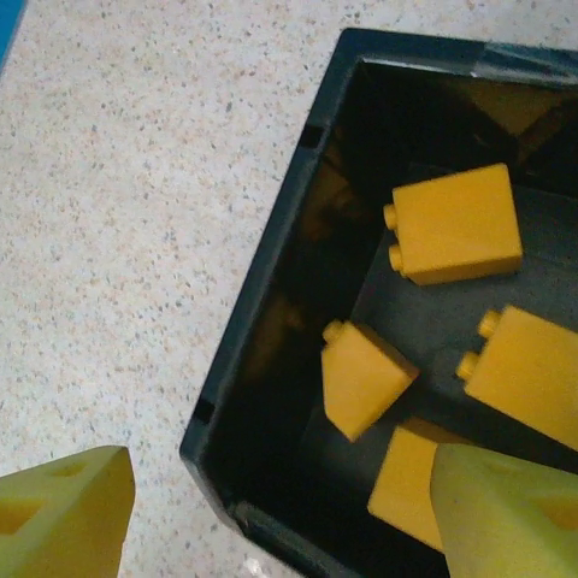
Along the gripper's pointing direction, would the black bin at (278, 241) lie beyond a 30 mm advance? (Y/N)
Y.

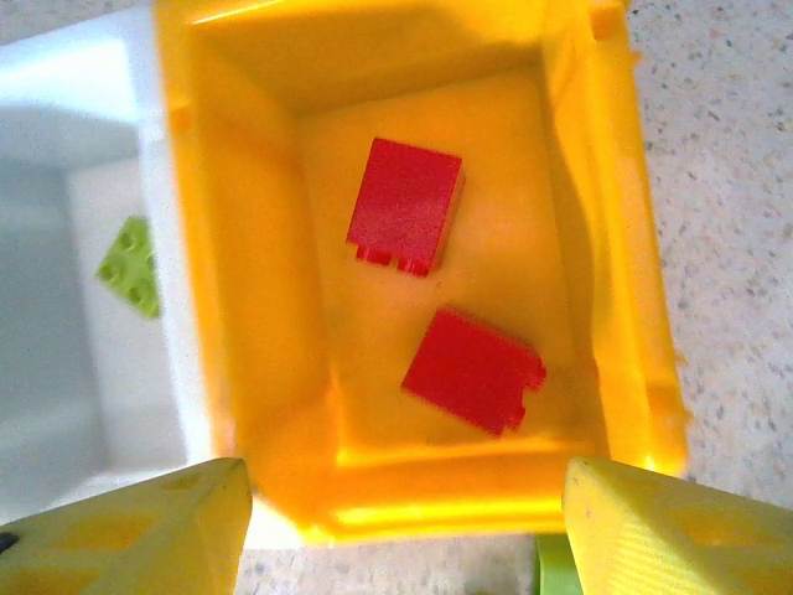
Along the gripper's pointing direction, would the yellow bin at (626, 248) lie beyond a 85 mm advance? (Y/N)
N.

